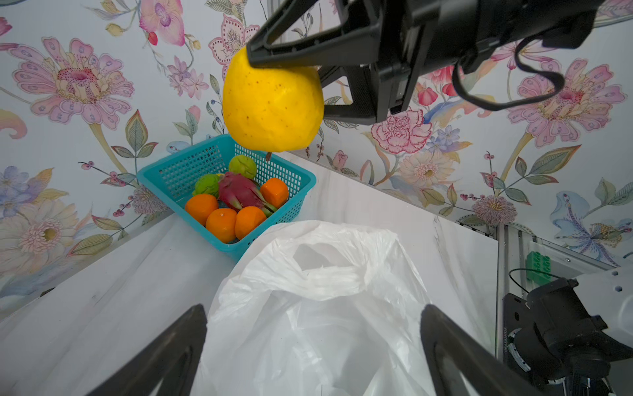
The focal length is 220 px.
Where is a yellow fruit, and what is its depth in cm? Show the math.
Pixel: (272, 106)
Edge pixels: (222, 91), (322, 120)
Apparent size = √((322 - 222)² + (120 - 91)²) = 104 px
Actual size ≈ 7.1 cm
Distance from the camera = focal length · actual size / apparent size = 220 · 7.1 / 104 = 15.0 cm
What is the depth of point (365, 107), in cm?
18.7
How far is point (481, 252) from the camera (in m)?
0.509
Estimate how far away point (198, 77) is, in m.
0.559
